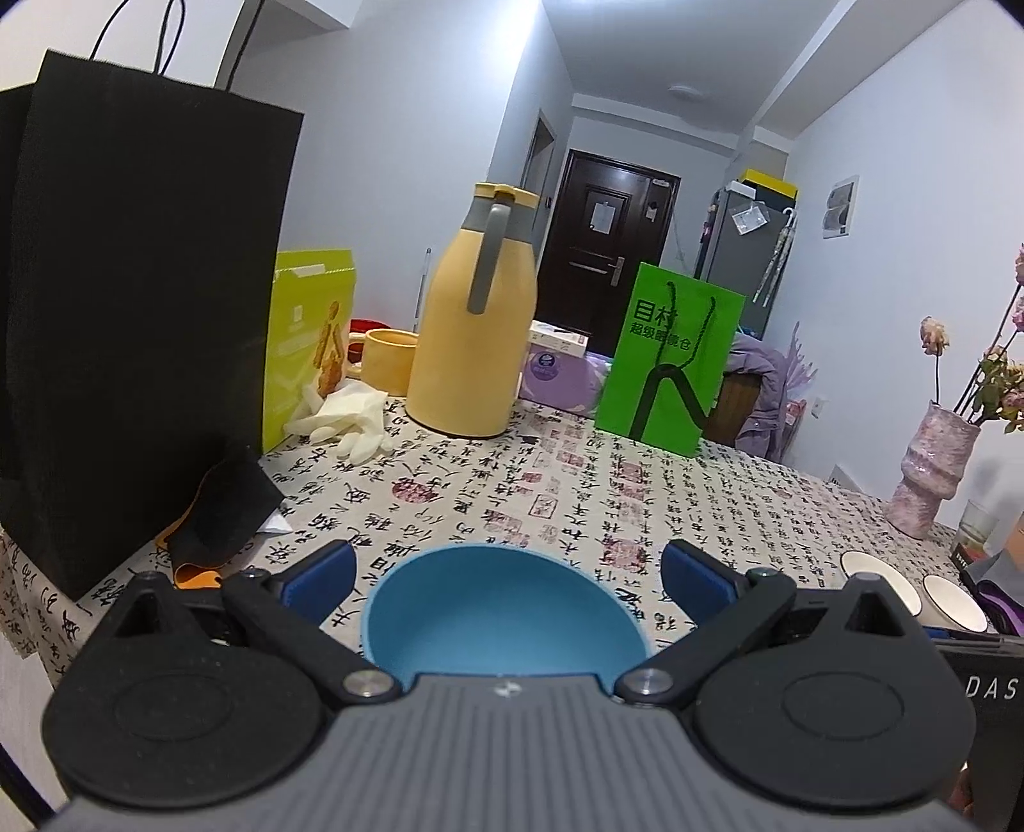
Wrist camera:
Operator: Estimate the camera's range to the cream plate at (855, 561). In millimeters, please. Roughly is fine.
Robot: 410 millimeters.
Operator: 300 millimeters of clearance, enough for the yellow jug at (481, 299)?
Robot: Yes.
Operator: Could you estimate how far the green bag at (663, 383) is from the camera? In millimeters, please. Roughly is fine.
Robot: 727 millimeters.
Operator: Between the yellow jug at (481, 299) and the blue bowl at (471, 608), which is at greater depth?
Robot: The yellow jug.
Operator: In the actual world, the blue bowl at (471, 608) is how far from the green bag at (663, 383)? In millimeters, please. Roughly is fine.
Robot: 543 millimeters.
